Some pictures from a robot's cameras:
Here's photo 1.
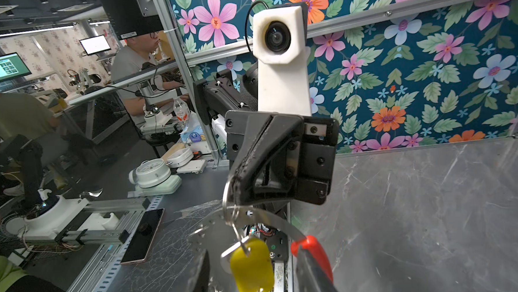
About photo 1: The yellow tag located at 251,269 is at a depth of 0.100 metres.
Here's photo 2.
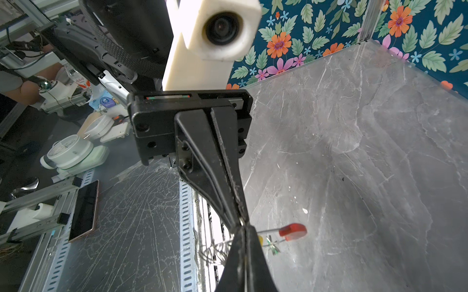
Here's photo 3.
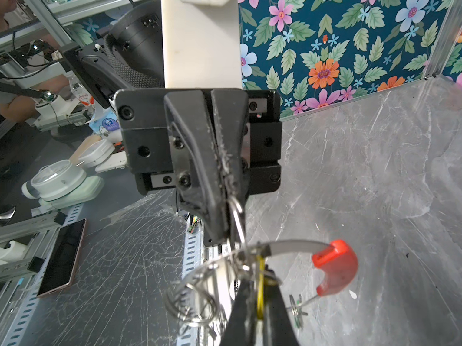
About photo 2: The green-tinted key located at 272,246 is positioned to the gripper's right.
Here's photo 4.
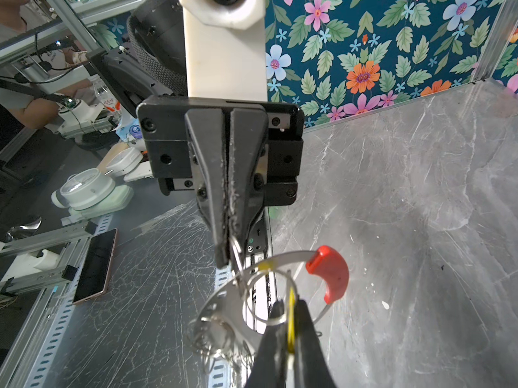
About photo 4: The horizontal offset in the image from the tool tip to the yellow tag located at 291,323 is 0.002 metres right.
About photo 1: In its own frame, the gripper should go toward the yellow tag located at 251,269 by 0.001 metres right and 0.010 metres down.
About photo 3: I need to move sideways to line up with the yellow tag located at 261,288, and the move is 0.002 metres right.
